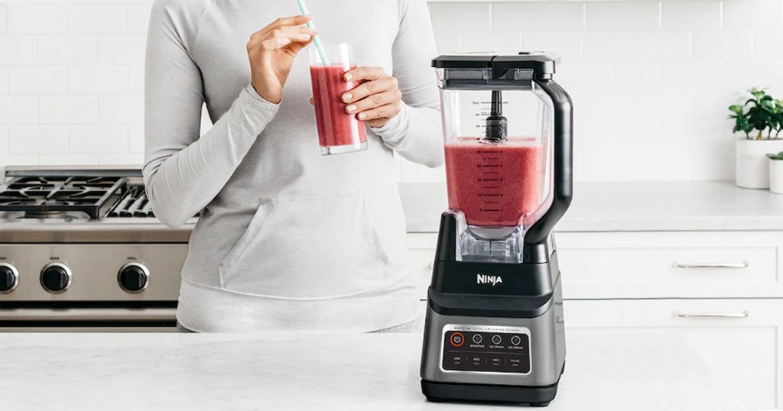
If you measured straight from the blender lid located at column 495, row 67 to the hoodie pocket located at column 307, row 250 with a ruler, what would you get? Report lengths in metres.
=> 0.59 meters
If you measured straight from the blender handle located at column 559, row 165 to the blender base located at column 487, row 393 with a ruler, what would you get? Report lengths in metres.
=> 0.30 meters
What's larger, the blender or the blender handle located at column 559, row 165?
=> the blender
